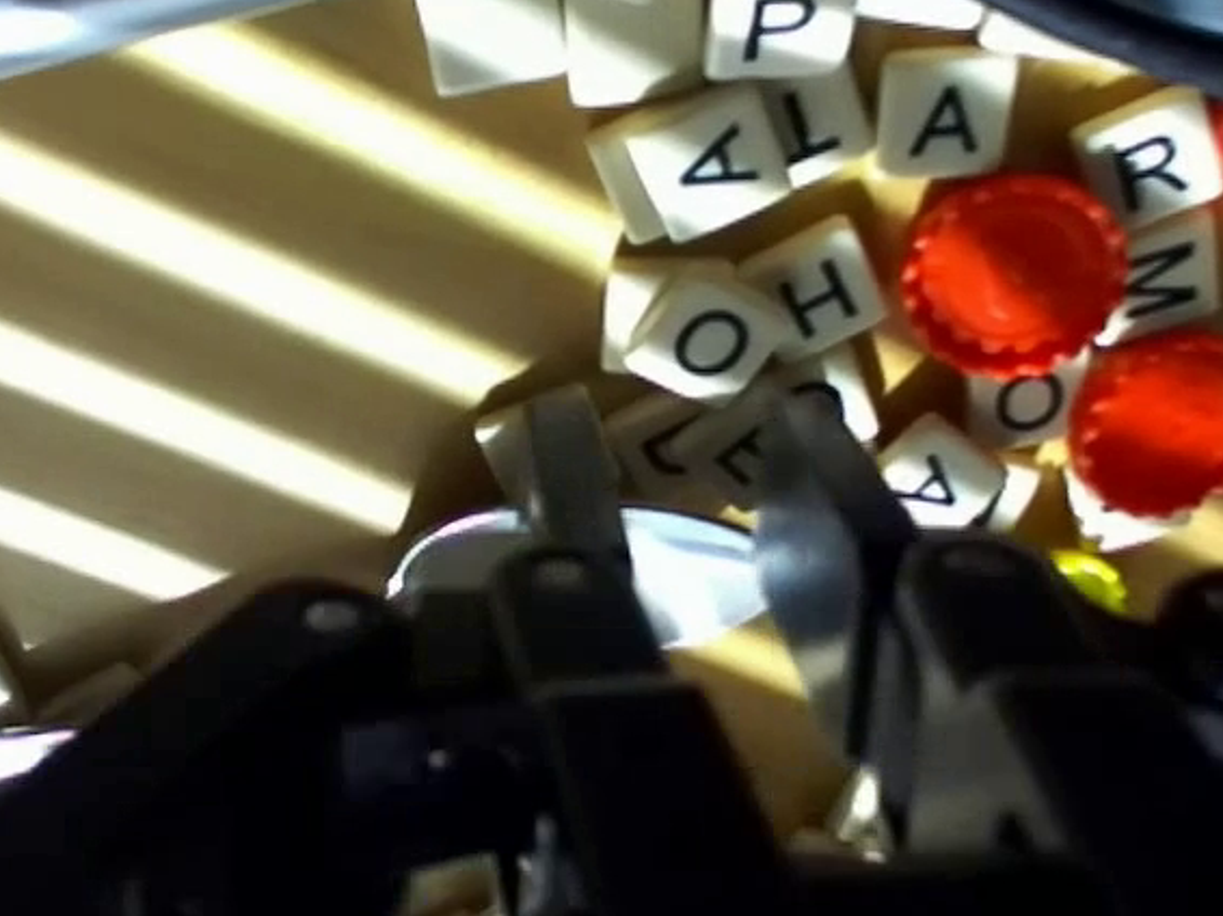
**Question:** I'd like the distance from the camera to the red crimped cap @ (1012, 264).
1: 23.3 cm
2: 12.4 cm
**Answer:** 1

**Question:** width check, the red crimped cap @ (1012, 264) vs 2 cm: is it wider
1: Yes
2: No
**Answer:** 1

